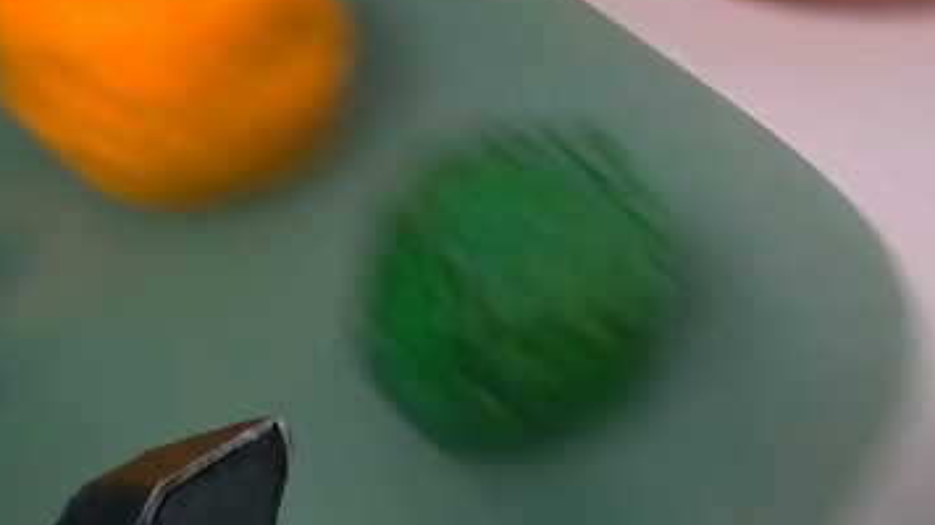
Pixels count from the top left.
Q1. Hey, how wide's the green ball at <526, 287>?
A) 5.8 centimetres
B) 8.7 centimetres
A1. A

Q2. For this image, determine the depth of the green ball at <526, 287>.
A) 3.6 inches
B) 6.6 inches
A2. B

